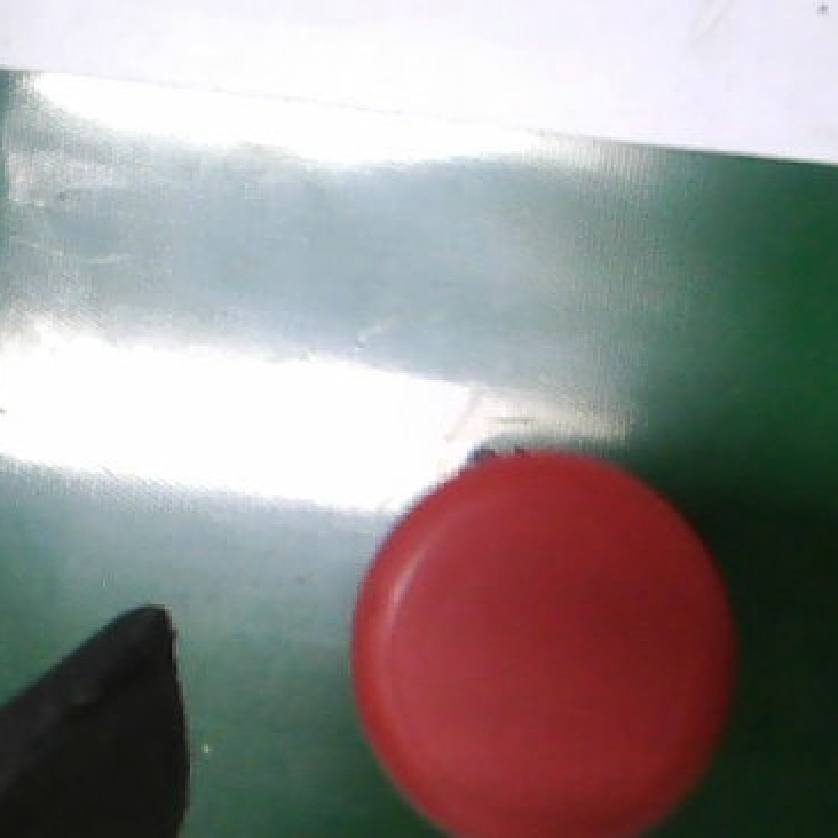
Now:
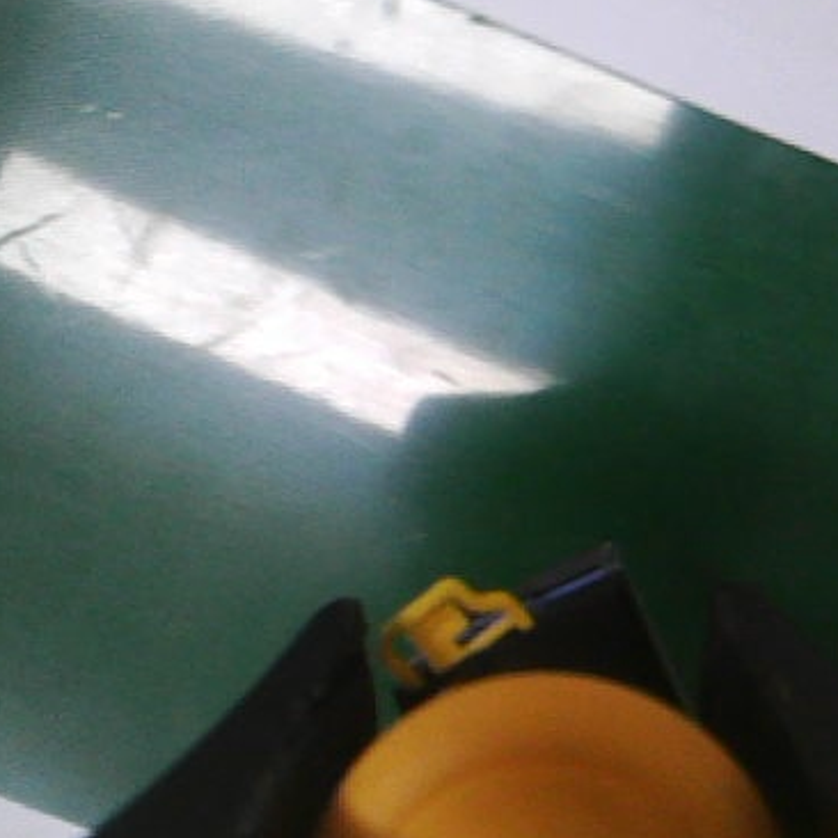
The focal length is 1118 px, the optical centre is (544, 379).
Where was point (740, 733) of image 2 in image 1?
on the gripper
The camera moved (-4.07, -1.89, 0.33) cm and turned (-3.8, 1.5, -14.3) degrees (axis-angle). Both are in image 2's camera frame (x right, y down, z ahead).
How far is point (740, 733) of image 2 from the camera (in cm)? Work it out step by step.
Same point in image 1: it moves with the camera, so can't triangulate
Estimated depth ≈ 9.9 cm
